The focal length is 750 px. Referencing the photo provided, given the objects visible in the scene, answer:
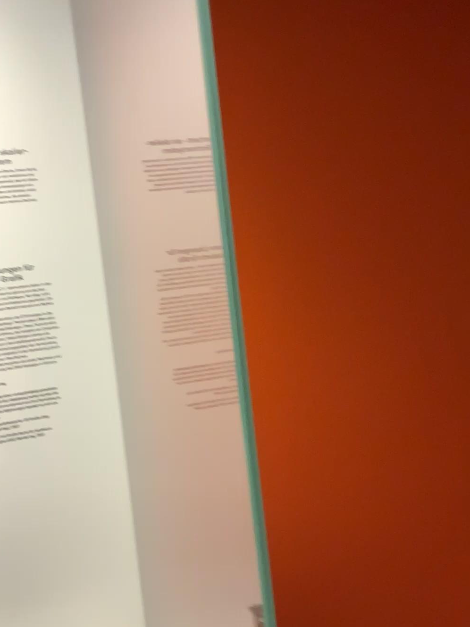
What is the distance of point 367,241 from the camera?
3.91ft

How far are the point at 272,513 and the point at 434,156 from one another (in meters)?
0.63

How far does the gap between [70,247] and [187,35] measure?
225 mm

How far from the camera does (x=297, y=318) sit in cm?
115

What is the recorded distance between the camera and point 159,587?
835 millimetres

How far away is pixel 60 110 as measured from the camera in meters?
0.75

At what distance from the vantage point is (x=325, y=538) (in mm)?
1194

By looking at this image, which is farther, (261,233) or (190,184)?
(261,233)

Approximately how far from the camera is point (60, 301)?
2.29 ft

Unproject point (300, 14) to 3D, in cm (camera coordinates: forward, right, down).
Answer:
(113, 10, -45)

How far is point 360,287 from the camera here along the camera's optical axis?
119cm

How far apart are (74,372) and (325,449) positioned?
0.56 metres

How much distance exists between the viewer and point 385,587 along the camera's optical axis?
1234mm

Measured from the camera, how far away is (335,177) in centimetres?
117

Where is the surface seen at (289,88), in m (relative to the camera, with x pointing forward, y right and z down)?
(1.13, 0.08, -0.34)

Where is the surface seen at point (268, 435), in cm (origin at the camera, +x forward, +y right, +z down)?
(115, 5, 19)

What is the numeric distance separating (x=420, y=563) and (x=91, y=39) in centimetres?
96

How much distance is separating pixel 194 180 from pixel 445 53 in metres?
0.73

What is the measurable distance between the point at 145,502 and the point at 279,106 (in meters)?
0.63
